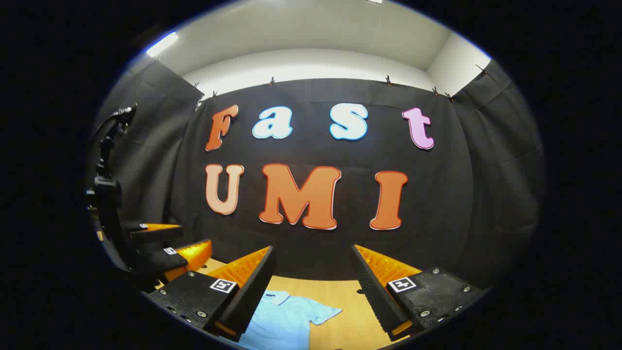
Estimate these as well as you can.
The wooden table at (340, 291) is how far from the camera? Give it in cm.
It's 57 centimeters away.
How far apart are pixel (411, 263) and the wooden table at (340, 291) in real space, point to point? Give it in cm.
That's roughly 42 centimeters.
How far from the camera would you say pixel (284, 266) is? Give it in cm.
The camera is 67 centimeters from pixel (284, 266).
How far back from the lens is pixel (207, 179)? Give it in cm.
Close to 72 centimeters.
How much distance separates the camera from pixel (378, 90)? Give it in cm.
Approximately 77 centimeters.
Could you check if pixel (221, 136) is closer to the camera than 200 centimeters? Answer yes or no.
Yes.
